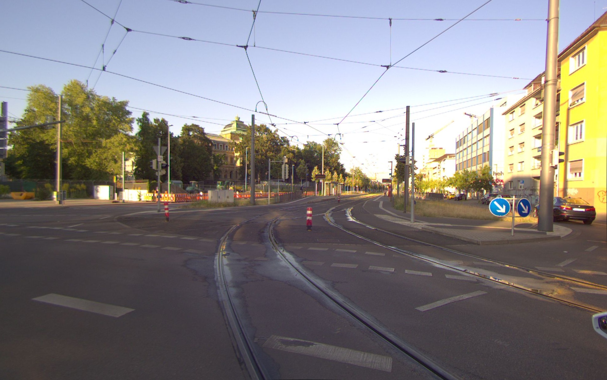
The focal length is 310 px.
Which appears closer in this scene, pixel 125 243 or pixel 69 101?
pixel 125 243

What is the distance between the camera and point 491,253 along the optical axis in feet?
24.0

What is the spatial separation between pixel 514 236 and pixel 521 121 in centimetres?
4753

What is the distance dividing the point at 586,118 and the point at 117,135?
67109 mm

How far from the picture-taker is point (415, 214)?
18.0 metres

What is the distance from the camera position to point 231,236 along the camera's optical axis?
9.31 m

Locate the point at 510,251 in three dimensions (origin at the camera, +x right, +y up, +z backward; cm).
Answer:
(496, -138, -755)

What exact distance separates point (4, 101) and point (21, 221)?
14691 millimetres

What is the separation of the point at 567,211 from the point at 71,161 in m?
73.5

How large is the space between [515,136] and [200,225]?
175 feet

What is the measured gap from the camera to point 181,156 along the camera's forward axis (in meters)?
79.5

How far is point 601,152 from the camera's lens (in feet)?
85.9

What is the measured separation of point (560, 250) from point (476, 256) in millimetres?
2658

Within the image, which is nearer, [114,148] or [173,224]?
[173,224]

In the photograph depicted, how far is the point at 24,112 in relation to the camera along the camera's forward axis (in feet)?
183

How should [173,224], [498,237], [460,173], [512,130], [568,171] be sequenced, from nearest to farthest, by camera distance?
[498,237]
[173,224]
[568,171]
[512,130]
[460,173]

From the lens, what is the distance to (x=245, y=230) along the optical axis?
35.0 ft

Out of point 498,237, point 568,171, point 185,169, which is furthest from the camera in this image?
point 185,169

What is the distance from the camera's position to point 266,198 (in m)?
33.8

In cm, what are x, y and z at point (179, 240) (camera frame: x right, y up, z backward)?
(-341, -125, -842)

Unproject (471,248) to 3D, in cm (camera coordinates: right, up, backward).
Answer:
(421, -137, -792)

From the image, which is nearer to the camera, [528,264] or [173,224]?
[528,264]

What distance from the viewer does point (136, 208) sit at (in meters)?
20.5
